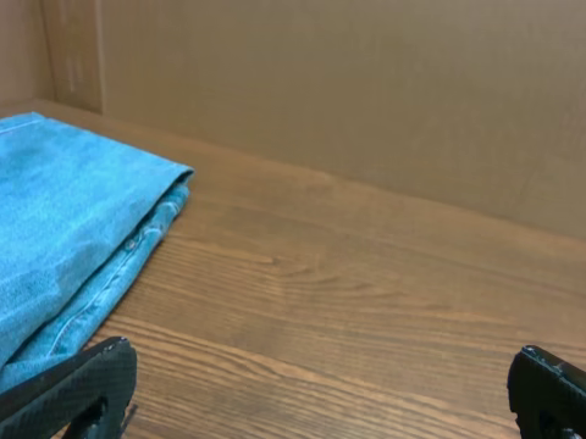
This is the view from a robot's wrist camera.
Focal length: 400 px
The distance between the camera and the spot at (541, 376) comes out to 8 centimeters.
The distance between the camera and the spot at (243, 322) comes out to 33 centimeters.
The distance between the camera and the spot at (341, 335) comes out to 33 centimeters.
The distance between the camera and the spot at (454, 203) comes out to 60 centimeters.
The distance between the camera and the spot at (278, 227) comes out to 46 centimeters.
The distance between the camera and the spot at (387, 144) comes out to 58 centimeters.
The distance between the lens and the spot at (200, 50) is 58 centimeters.
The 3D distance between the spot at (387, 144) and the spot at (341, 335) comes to 34 centimeters.
